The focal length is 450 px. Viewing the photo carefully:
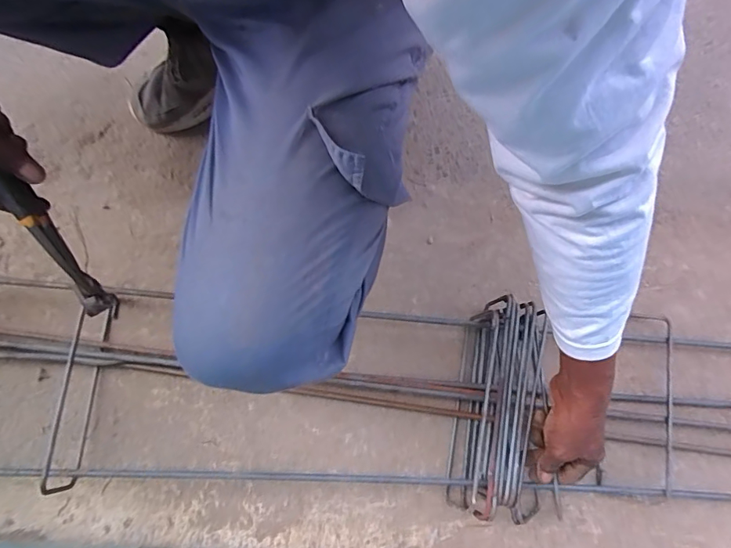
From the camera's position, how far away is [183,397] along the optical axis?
612mm

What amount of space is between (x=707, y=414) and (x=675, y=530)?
0.531 ft

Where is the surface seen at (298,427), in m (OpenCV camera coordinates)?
(-0.089, 0.206, 0.609)

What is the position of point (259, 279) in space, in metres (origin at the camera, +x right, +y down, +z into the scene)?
(-0.077, 0.004, 0.330)

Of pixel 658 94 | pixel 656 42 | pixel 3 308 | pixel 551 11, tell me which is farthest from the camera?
pixel 3 308

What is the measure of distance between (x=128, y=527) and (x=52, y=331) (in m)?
0.275

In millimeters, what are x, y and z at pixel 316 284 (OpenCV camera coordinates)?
(-38, 8, 350)

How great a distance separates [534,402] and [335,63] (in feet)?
1.476

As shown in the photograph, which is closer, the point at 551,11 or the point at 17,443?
the point at 551,11

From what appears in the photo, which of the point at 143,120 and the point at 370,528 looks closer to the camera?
the point at 370,528

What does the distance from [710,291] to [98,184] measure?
943 mm

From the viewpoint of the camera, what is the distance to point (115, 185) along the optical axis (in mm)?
689

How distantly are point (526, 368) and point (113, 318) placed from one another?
563 mm

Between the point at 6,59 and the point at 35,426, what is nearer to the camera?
the point at 35,426

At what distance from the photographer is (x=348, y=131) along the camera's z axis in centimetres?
36.0

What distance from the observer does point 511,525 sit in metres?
0.590

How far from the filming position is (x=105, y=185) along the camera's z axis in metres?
0.687

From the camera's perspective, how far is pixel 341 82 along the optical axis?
1.215ft

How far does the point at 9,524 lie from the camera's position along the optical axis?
554 mm

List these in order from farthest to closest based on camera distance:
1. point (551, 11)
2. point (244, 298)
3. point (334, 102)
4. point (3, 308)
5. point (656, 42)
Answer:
point (3, 308) → point (334, 102) → point (244, 298) → point (656, 42) → point (551, 11)

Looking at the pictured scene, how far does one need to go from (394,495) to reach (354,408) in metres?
0.122

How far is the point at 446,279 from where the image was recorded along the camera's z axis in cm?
68.3

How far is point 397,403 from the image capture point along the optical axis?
627 mm
